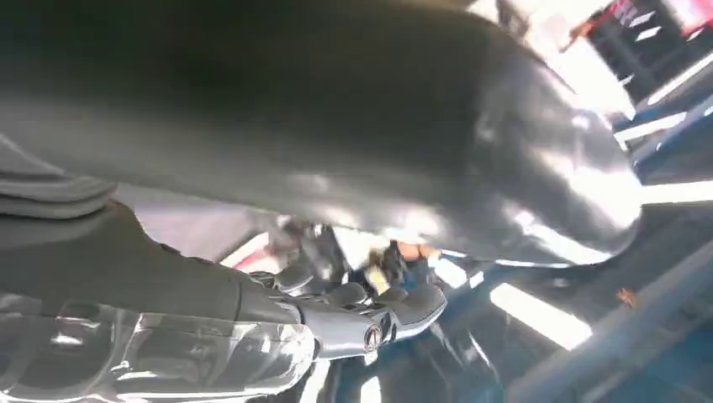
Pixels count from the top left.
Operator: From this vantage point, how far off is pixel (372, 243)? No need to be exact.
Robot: Roughly 2.2 metres from the viewpoint.
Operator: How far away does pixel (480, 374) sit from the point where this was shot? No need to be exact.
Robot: Its depth is about 2.1 metres.
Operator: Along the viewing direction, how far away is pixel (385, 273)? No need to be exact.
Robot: Somewhere near 2.2 metres.
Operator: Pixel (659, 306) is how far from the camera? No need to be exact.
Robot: It's 2.3 metres away.
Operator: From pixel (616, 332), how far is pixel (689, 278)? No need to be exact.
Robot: 0.6 metres
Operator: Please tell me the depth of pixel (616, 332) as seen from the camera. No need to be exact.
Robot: Close to 2.3 metres.
